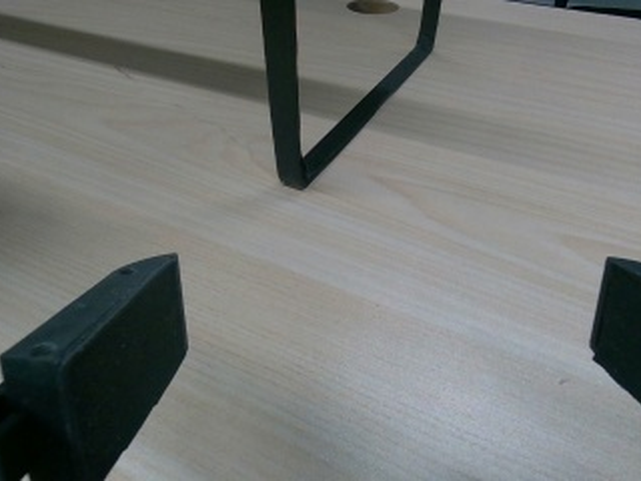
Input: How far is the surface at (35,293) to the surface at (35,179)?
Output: around 5.3 centimetres
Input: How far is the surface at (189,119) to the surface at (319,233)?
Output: around 8.5 centimetres
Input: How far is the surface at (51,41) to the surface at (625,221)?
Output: around 27.9 centimetres
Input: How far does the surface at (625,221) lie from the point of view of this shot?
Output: around 12.5 centimetres
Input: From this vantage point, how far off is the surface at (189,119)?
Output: around 17.3 centimetres
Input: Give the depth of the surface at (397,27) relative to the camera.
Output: around 25.7 centimetres
